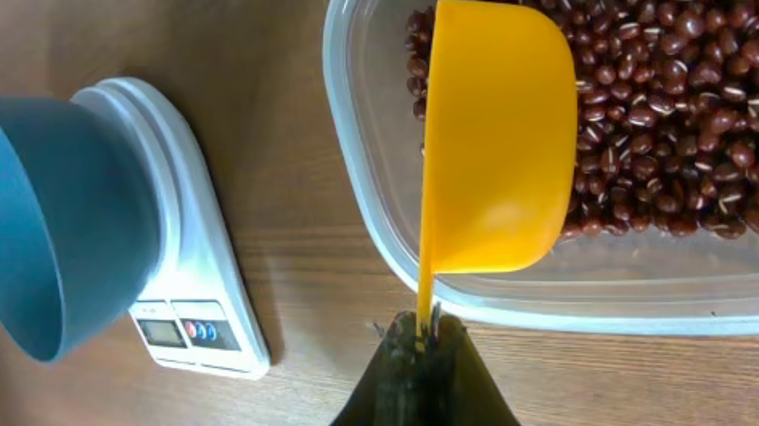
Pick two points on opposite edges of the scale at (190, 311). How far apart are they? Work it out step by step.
True span ≈ 21.9 cm
Edge pixels: (114, 79), (212, 373)
Apparent span = sqrt((212 - 114)^2 + (373 - 79)^2) = 310 px
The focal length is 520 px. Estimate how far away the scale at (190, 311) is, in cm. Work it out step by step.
Depth = focal length * true span / apparent span = 520 * 21.9 / 310 = 36.7 cm
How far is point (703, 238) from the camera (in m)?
0.149
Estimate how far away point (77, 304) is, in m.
0.278
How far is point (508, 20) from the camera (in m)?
0.113
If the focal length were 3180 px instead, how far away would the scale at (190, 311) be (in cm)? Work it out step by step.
Depth = focal length * true span / apparent span = 3180 * 21.9 / 310 = 224.7 cm
